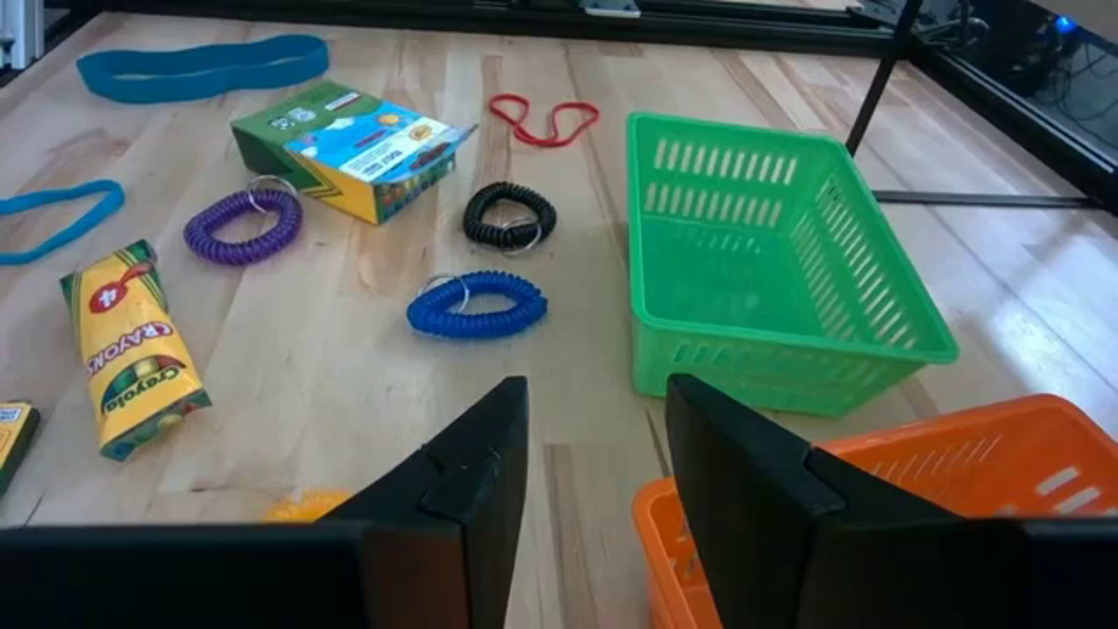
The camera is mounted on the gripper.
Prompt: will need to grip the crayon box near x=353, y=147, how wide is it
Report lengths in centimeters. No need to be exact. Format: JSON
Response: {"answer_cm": 11}

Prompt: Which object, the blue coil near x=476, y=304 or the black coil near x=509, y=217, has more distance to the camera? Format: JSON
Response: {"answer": "black coil"}

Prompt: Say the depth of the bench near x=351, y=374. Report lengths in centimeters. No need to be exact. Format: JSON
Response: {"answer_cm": 23}

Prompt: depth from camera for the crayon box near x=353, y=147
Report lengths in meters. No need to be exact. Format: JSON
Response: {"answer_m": 0.30}

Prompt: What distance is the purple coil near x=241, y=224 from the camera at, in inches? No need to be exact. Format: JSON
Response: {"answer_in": 11}

